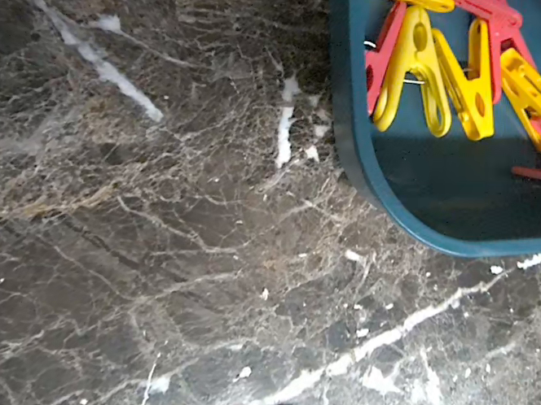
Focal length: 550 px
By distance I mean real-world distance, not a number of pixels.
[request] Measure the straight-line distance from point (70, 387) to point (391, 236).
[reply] 5.7 in.
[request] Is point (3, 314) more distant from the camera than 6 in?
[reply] Yes.
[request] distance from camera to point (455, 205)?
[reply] 10.1 in.
